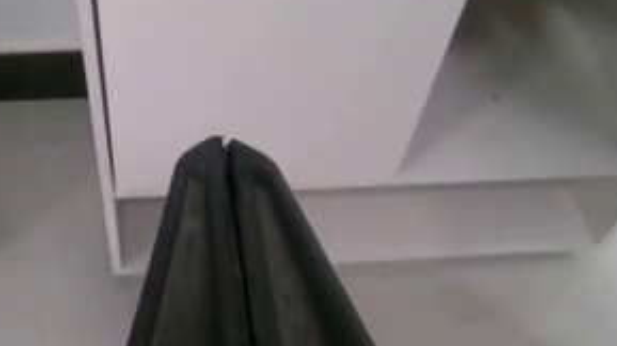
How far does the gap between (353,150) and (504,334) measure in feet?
0.766

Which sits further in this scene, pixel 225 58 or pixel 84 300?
pixel 84 300

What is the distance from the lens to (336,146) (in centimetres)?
52.0

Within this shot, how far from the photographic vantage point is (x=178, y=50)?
16.62 inches

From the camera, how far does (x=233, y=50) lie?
0.431 meters

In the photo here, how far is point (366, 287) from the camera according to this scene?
2.120 feet

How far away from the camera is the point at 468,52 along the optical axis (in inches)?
26.16

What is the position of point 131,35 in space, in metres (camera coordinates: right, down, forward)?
(-0.106, -0.083, 0.406)

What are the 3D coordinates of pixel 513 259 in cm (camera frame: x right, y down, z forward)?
(18.5, 8.1, 69.5)

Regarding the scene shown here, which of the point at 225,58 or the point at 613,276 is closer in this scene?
the point at 225,58

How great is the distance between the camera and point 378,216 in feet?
2.184

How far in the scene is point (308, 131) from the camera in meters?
0.502

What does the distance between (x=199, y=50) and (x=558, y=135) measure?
328mm

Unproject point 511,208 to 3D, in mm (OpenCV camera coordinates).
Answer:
(184, 33, 698)

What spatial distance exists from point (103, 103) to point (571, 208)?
0.458 meters

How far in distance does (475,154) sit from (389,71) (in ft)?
0.493

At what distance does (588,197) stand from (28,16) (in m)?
0.549

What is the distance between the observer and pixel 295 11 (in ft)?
1.375

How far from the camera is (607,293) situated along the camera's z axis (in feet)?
2.250

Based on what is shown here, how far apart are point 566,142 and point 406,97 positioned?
18.2 centimetres
